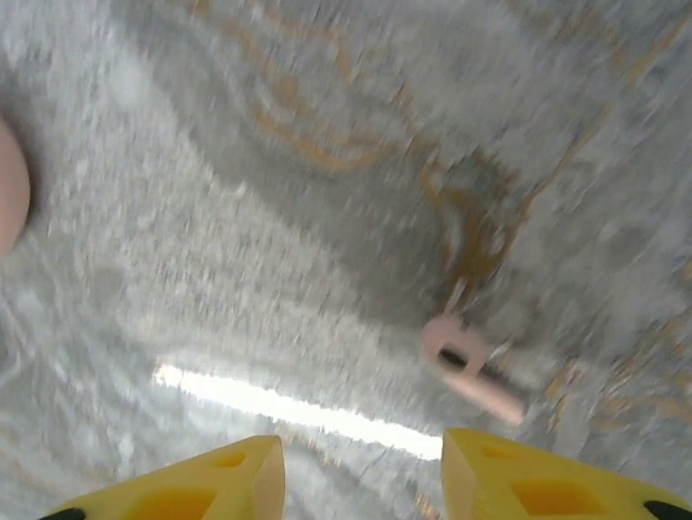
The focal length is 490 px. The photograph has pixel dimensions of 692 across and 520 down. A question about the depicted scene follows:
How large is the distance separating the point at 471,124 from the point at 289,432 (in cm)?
9.3

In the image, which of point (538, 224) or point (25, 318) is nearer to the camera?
point (538, 224)

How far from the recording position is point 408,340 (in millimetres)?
121

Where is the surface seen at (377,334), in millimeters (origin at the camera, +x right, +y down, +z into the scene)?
(8, 19, 122)

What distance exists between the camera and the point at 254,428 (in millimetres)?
137

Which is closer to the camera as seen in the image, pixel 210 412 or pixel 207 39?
pixel 207 39

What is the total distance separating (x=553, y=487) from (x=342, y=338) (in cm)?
6.5

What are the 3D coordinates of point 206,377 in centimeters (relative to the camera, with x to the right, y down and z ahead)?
(-3.9, 3.3, 13.7)

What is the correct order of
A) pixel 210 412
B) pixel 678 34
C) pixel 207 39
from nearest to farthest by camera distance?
pixel 678 34
pixel 207 39
pixel 210 412

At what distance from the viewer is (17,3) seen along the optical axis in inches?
5.03

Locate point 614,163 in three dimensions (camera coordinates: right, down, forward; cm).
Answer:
(5.7, -2.1, 10.2)

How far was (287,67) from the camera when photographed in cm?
11.4

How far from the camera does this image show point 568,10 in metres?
0.098

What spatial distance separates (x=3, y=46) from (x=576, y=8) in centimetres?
14.3

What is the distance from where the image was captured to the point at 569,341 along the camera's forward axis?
0.111 metres

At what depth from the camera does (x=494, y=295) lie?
113 millimetres

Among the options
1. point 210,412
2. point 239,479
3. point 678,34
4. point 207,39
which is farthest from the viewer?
point 210,412

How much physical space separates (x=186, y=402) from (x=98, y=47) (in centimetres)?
9.8

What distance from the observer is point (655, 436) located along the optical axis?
110mm

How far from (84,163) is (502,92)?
0.109 meters

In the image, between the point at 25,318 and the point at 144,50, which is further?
the point at 25,318

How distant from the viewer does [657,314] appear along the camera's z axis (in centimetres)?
10.5

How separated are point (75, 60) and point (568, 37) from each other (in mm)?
120
